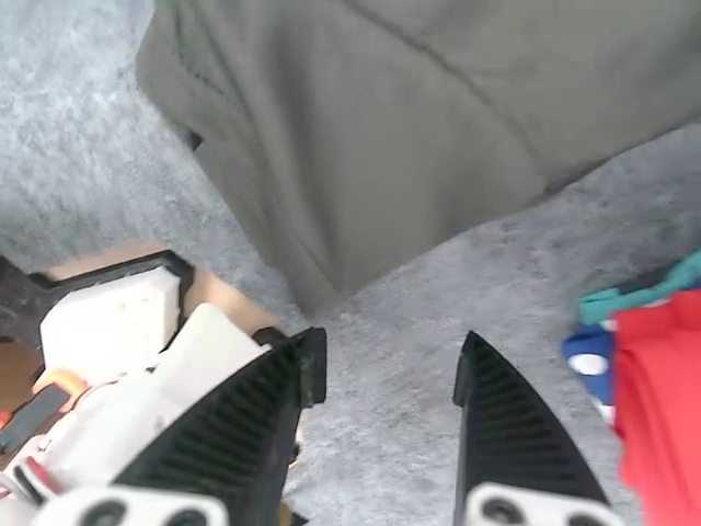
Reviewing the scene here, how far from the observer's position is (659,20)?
0.481ft

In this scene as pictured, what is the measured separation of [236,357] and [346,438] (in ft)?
0.31

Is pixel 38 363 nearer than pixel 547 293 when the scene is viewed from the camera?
No

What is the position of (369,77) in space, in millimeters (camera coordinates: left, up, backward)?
(-3, 61, -162)

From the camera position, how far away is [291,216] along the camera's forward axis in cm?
18.9

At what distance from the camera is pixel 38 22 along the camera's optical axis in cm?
16.3

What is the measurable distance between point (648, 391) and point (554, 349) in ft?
0.20

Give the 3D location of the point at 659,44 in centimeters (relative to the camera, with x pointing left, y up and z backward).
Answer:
(-9.0, 6.6, -15.0)

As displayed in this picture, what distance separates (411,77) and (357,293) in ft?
0.28

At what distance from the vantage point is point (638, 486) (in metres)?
0.17

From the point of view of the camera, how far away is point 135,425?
5.04 inches

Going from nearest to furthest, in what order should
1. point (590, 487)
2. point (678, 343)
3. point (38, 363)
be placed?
point (590, 487) < point (678, 343) < point (38, 363)

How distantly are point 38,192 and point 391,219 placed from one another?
13.8cm

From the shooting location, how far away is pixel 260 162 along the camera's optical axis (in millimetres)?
180

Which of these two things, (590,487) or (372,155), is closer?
(590,487)

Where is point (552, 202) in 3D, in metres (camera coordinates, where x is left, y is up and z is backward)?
(-0.068, 0.022, -0.177)

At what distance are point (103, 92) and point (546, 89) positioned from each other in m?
0.15

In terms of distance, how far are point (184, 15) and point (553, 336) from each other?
0.593ft

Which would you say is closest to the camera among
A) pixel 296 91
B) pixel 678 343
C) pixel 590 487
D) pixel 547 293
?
pixel 590 487

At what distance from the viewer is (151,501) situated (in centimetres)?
7.0

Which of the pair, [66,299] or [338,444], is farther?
[338,444]

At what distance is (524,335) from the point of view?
0.676ft

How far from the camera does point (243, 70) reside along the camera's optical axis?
165mm
